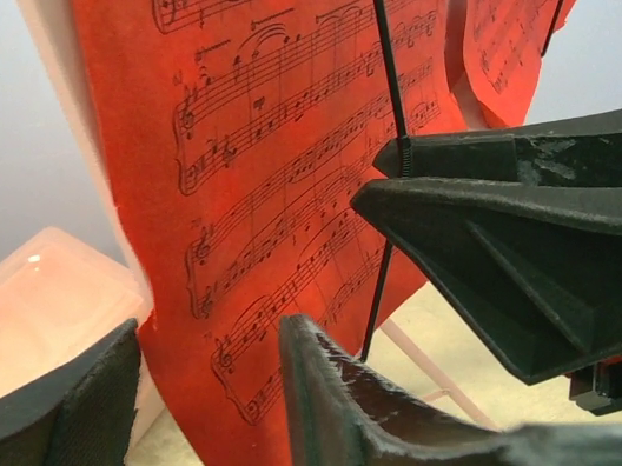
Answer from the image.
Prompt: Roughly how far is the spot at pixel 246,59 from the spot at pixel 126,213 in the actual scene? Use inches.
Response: approximately 2.0 in

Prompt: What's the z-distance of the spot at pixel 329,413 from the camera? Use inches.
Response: approximately 3.5 in

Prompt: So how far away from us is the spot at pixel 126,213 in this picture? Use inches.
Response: approximately 4.2 in

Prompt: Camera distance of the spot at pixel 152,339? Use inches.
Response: approximately 5.0 in

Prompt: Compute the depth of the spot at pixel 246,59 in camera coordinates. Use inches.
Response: approximately 5.0 in

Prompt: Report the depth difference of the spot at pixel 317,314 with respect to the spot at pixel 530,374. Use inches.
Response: approximately 1.0 in

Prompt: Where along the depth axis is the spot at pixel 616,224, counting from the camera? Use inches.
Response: approximately 5.1 in

